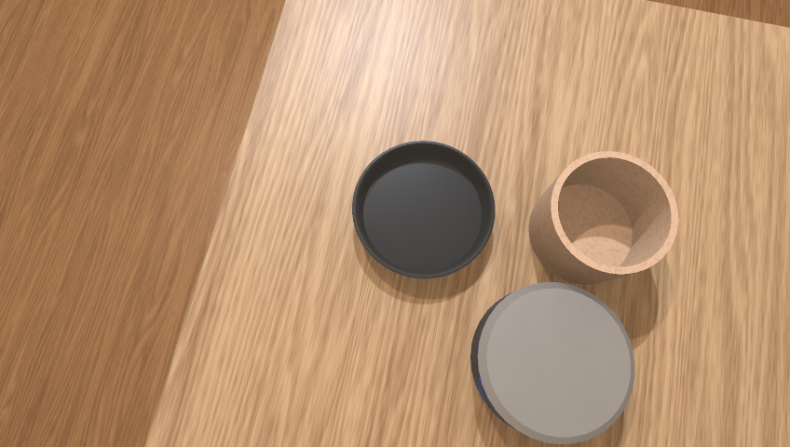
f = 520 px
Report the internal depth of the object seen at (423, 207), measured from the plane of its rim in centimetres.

1.2

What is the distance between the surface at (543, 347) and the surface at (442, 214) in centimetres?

10.1

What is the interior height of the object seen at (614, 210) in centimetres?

4.5

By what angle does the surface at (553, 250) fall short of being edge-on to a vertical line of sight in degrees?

1

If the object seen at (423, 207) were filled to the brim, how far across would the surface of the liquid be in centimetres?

8.4

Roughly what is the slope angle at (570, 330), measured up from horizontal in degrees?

0

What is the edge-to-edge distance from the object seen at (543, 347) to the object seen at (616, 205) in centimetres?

0.8

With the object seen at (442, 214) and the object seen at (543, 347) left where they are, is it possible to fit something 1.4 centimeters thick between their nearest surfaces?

Yes

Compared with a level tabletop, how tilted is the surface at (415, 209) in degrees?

0

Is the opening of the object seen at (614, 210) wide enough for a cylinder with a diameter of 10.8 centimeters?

No

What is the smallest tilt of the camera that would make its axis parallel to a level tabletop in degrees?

76

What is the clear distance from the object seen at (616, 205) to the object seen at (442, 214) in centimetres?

2.4

